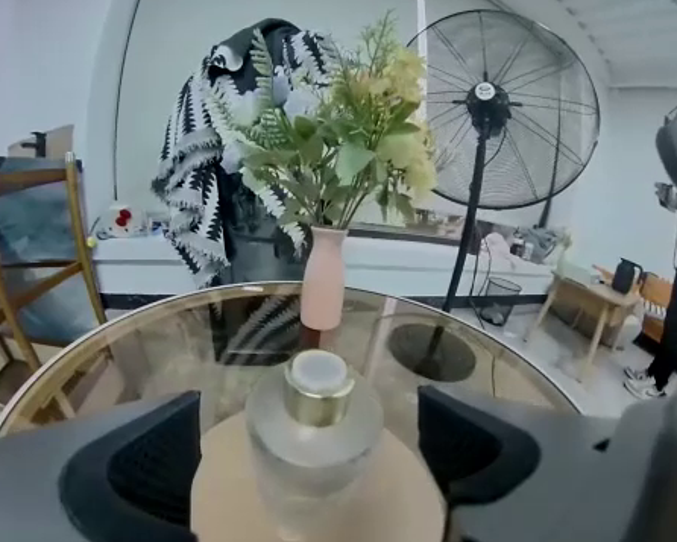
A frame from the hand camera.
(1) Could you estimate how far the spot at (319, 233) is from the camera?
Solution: Around 26.2 cm.
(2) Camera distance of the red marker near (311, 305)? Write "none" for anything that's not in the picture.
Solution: none
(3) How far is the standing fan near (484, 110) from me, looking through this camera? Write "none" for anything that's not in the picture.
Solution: Around 65.1 cm.
